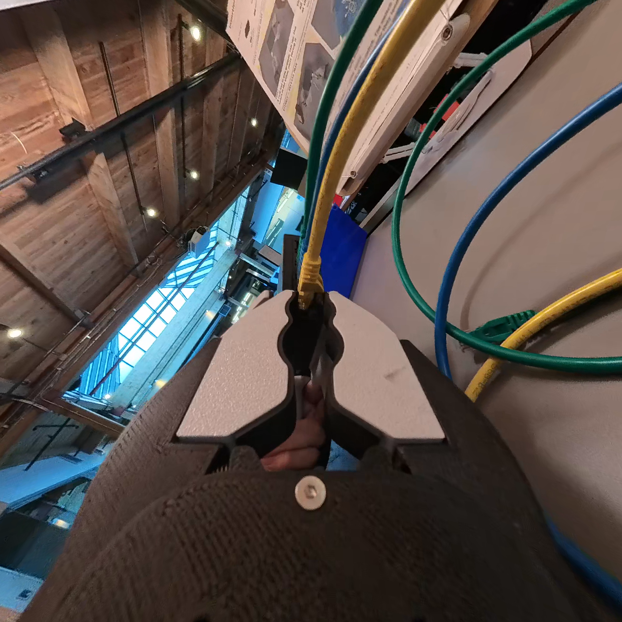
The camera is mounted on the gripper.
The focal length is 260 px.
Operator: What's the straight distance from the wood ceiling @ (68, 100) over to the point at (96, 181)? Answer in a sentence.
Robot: As the crow flies, the wood ceiling @ (68, 100) to the point at (96, 181) is 1.0 metres.
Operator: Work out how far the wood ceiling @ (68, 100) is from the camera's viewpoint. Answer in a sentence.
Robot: Measured from the camera, the wood ceiling @ (68, 100) is 2.4 metres away.
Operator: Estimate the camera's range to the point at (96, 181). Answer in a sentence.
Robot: The estimated depth of the point at (96, 181) from the camera is 3.2 metres.
